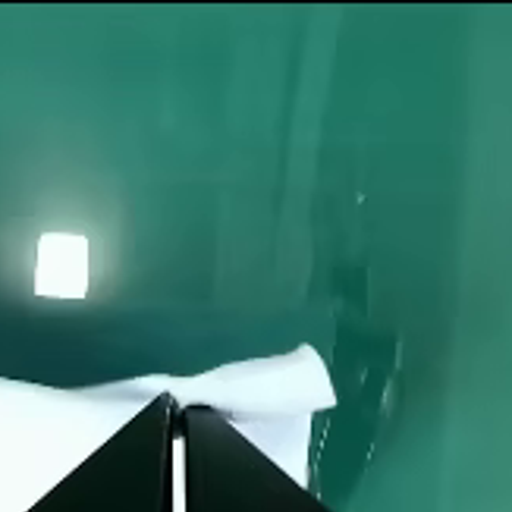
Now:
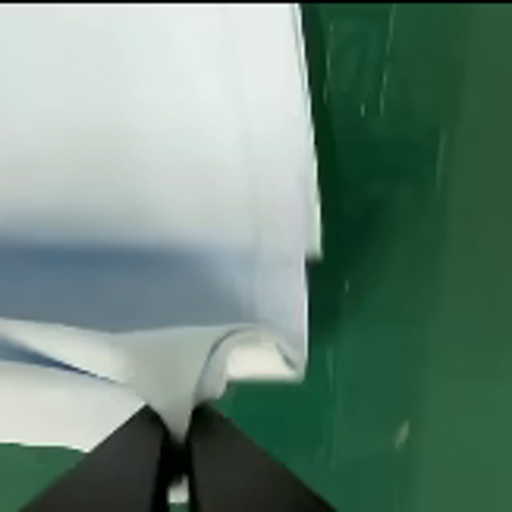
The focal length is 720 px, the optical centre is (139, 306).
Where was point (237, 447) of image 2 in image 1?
on the gripper
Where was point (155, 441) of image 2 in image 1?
on the gripper
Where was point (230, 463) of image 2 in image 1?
on the gripper
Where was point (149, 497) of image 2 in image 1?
on the gripper
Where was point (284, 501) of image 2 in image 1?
on the gripper
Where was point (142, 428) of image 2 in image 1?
on the gripper
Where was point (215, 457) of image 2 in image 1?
on the gripper
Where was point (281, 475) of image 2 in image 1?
on the gripper
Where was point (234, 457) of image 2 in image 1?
on the gripper
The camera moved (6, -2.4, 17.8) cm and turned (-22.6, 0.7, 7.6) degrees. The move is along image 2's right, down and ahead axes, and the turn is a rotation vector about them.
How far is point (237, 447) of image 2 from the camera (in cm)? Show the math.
Same point in image 1: it moves with the camera, so can't triangulate
Estimated depth ≈ 13.6 cm
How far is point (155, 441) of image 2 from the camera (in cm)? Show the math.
Same point in image 1: it moves with the camera, so can't triangulate
Estimated depth ≈ 13.6 cm
